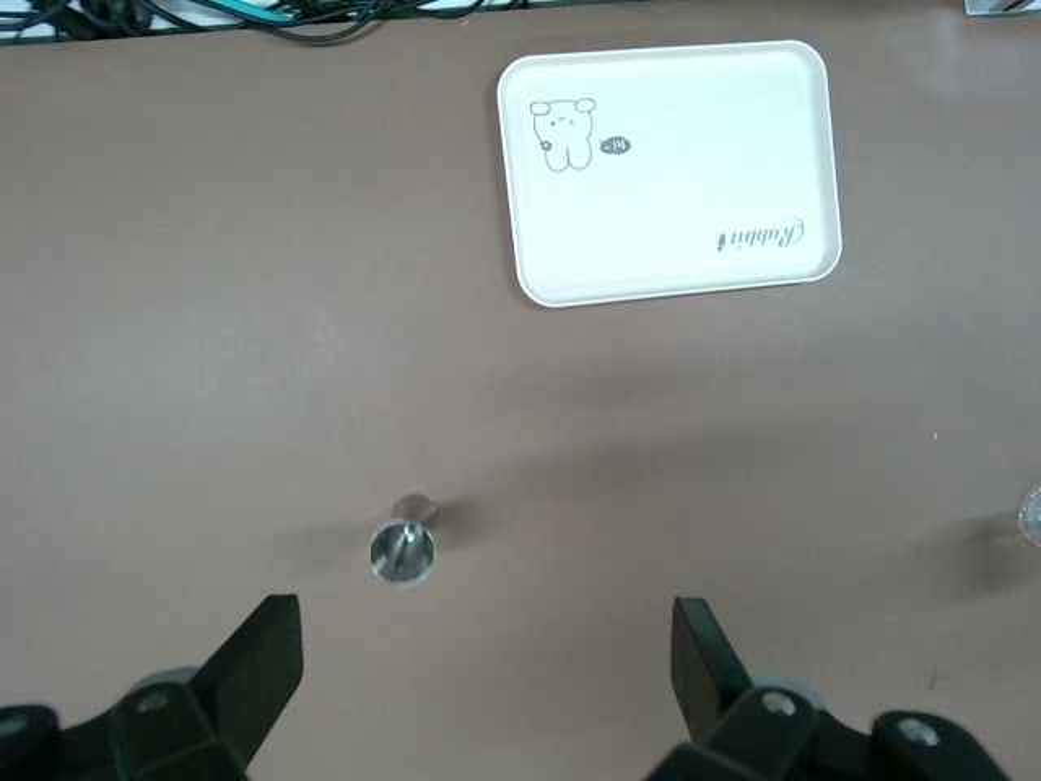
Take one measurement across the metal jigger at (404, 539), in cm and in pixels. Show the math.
Real span ≈ 4.5 cm
Opposite edges: (373, 537), (433, 541)
Apparent span = √((433 − 373)² + (541 − 537)²) = 60 px
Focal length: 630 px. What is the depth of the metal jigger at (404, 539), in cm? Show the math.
Depth = focal length × real span / apparent span = 630 × 4.5 / 60 = 47.2 cm
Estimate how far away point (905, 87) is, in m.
0.599
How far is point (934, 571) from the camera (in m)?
0.626
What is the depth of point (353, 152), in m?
0.547
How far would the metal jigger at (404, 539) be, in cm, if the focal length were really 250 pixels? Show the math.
Depth = focal length × real span / apparent span = 250 × 4.5 / 60 = 18.8 cm
